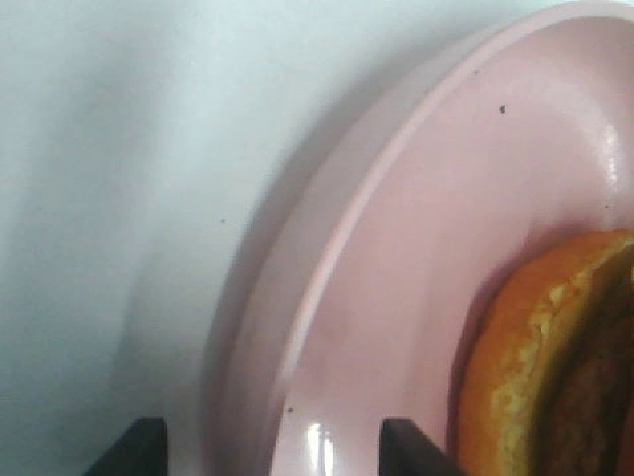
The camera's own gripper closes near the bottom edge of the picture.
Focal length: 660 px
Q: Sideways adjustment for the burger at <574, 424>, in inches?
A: right: 2.9 inches
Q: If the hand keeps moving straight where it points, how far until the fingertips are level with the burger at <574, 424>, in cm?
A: 4.0 centimeters
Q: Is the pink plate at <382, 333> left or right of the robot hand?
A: right
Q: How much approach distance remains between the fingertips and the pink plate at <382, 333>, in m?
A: 0.050 meters
